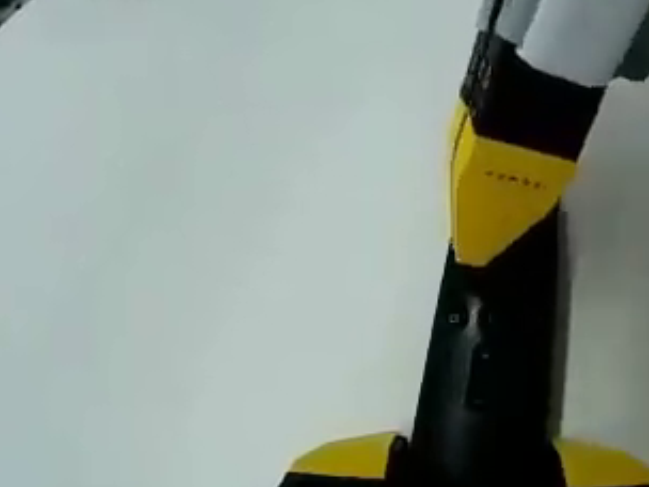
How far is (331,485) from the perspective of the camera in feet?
0.290

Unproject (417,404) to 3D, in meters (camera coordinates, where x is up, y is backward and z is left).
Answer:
(-0.051, -0.133, -0.026)

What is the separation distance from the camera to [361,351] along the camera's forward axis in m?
0.150

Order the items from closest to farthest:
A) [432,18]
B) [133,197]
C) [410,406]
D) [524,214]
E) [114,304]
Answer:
[524,214], [410,406], [114,304], [133,197], [432,18]

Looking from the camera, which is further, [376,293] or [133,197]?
[133,197]

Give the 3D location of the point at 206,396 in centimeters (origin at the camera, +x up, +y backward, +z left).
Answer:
(-5.4, -15.6, 4.6)

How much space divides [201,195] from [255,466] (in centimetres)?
12.5

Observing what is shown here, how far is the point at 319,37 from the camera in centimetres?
27.2

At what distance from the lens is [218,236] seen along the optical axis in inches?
7.68

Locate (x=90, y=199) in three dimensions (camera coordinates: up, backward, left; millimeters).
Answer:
(22, -238, 140)

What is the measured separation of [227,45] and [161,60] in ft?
0.197

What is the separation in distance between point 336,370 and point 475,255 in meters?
0.061

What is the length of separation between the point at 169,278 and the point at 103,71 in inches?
9.75

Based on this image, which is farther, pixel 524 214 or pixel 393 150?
pixel 393 150

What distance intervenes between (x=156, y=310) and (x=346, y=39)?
7.53 inches

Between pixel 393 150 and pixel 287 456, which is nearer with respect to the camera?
pixel 287 456

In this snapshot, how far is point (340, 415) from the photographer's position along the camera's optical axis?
140 mm

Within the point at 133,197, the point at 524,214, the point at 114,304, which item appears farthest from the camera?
the point at 133,197

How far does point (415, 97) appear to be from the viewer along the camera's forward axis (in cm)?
21.5

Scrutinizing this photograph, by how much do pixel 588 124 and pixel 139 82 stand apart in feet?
1.013

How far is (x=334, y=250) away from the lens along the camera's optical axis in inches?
6.89

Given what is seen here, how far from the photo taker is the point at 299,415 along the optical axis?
0.470 feet

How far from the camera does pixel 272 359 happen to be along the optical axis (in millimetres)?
157
